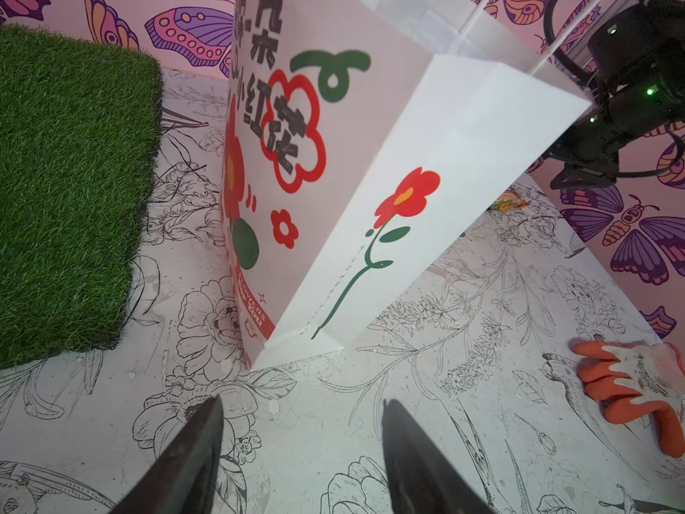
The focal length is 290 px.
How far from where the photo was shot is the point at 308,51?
0.109m

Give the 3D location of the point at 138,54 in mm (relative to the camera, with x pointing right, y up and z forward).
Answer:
(-343, 320, 435)

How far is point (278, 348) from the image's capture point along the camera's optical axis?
0.796 feet

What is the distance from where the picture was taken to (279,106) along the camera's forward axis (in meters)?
0.129

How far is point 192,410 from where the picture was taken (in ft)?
0.774

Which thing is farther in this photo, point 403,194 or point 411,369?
point 411,369

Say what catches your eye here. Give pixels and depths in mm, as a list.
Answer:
- white paper bag (417,177): 133 mm

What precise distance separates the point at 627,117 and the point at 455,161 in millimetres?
390

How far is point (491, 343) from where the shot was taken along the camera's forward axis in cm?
42.6

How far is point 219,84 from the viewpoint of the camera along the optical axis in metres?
0.493

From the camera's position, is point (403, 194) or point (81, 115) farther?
point (81, 115)

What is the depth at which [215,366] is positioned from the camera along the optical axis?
0.858ft

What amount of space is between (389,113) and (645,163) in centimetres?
84.0

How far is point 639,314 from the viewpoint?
62.2 cm

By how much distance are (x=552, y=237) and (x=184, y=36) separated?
2.626 ft

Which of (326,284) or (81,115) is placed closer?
(326,284)

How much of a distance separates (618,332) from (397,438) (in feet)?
2.150

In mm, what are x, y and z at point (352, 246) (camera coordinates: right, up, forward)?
(4, 5, 157)
